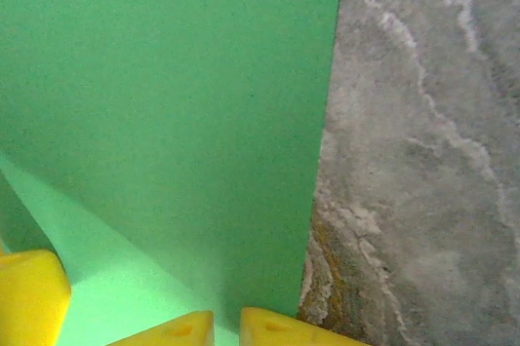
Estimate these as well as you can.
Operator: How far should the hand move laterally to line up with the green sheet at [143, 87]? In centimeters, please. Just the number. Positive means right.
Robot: -2.0
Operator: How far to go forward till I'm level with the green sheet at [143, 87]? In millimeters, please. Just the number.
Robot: 17
